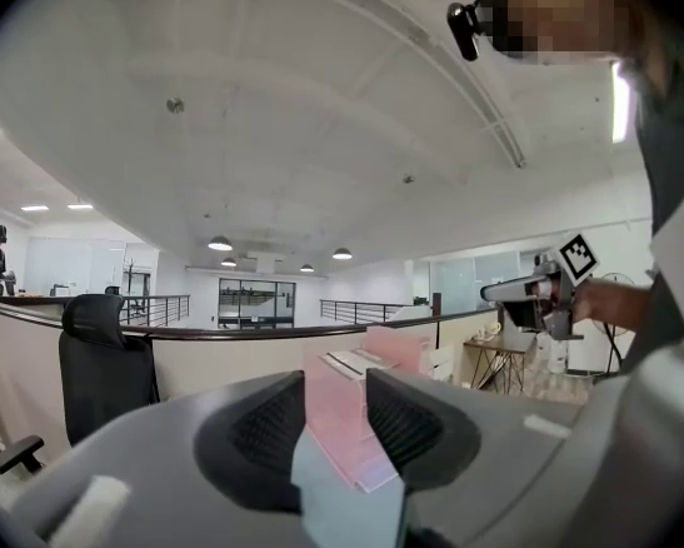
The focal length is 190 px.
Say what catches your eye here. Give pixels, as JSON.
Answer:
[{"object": "organizer", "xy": [349, 432]}]

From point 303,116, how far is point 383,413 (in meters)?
3.216

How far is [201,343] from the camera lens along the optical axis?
627 mm

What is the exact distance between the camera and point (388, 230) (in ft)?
16.078

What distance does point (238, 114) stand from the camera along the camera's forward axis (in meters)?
1.967

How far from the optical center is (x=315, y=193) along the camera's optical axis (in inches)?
160.73

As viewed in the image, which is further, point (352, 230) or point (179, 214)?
point (352, 230)

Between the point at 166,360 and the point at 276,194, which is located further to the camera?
the point at 276,194

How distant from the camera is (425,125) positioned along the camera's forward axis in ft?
7.365

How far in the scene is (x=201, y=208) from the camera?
12.688 ft

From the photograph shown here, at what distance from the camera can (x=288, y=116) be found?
2193 millimetres

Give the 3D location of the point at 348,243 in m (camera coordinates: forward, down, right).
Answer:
(6.308, -1.042, 0.215)

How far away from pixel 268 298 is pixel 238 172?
464.3 cm

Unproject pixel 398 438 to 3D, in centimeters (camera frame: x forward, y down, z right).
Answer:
(6.0, 6.7, 2.4)

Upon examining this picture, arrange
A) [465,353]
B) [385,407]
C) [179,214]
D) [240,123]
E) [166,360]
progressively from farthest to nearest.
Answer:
[179,214] → [240,123] → [465,353] → [166,360] → [385,407]

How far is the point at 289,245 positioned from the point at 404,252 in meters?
4.141

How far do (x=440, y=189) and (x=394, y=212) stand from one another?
4.338ft

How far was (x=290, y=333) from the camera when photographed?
2.798 feet
